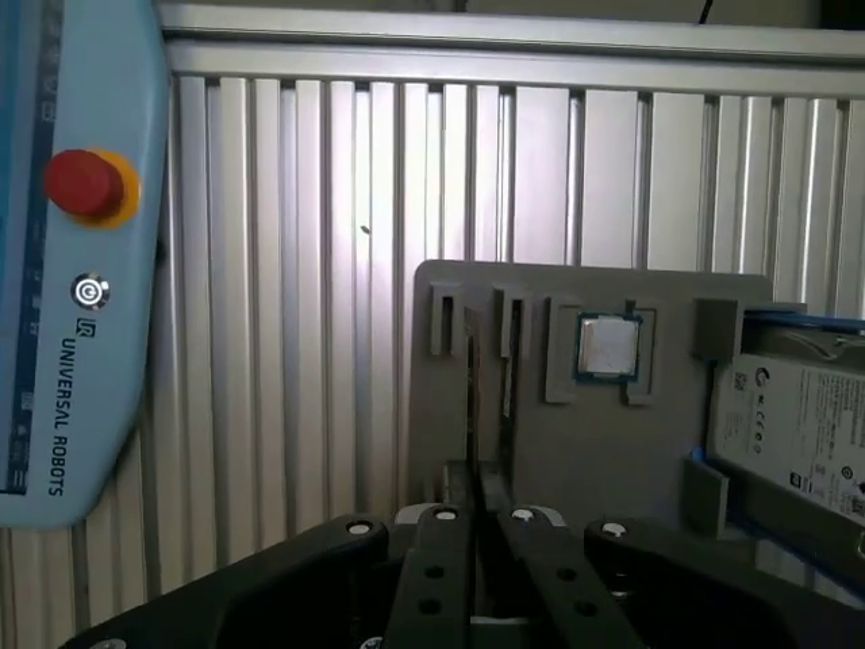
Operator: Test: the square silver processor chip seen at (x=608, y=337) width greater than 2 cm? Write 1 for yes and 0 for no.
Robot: 1
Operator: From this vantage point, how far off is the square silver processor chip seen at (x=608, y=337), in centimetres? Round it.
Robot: 29
